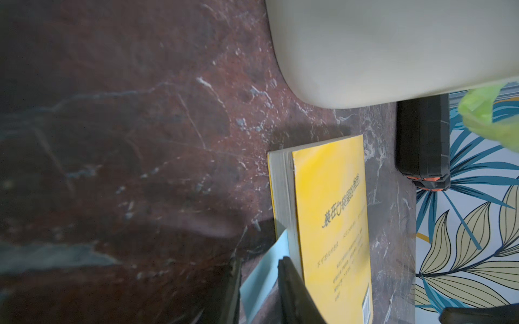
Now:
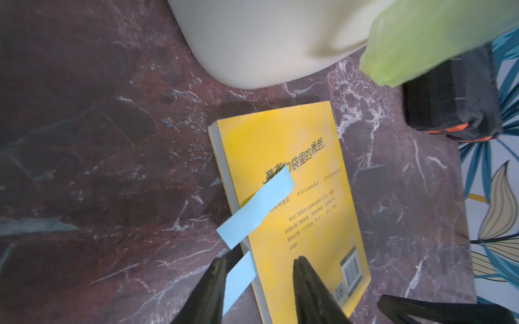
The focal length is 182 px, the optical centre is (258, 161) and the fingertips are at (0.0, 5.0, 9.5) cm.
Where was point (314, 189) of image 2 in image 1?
[352, 229]
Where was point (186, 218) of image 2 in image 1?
[243, 249]
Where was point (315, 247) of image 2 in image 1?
[349, 293]
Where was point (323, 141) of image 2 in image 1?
[359, 177]
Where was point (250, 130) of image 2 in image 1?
[318, 164]
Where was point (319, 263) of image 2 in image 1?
[350, 307]
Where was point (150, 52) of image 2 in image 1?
[237, 33]
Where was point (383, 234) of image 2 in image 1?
[376, 269]
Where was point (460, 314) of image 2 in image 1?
out of view
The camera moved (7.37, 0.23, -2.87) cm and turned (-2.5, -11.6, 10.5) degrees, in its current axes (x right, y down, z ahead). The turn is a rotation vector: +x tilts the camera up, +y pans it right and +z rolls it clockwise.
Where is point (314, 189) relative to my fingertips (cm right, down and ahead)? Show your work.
Match in image 1: (352, 229)
Lens distortion: small
With the camera's turn undone = (352, 229) rotated by (2.5, 11.6, -10.5) degrees = (415, 205)
Parallax in x = 415 - 314 = 101 px
Pixels from centre = 415 - 258 = 157 px
Depth = (focal length * move right - pixels from centre * move ahead) / parallax = (182 * 7.37 - 157 * (-2.87)) / 101 = (1341.34 - (-450.59)) / 101 = 1791.93 / 101 = 17.7 cm
Right of the camera = (x - centre x) * depth / focal length = (314 - 258) * 17.7 / 182 = 5.4 cm
Down from the camera = (y - centre y) * depth / focal length = (189 - 161) * 17.7 / 182 = 2.7 cm
Offset = (right, down, depth) - fingertips = (5.4, 2.7, 17.7) - (0.0, 5.0, 9.5) = (5.4, -2.3, 8.2) cm
Would the fingertips close on that exact spot? no
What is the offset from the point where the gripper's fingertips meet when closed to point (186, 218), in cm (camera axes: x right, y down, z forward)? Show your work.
Match in image 1: (243, 249)
Lens distortion: small
With the camera's turn undone = (243, 249) rotated by (2.5, 11.6, -10.5) degrees = (295, 238)
Parallax in x = 295 - 186 = 109 px
Pixels from centre = 295 - 258 = 37 px
Depth = (focal length * move right - pixels from centre * move ahead) / parallax = (182 * 7.37 - 37 * (-2.87)) / 109 = (1341.34 - (-106.19)) / 109 = 1447.53 / 109 = 13.3 cm
Right of the camera ≈ -5.3 cm
Down from the camera ≈ 3.9 cm
Offset = (right, down, depth) - fingertips = (-5.3, 3.9, 13.3) - (0.0, 5.0, 9.5) = (-5.3, -1.1, 3.8) cm
Would the fingertips close on that exact spot? no
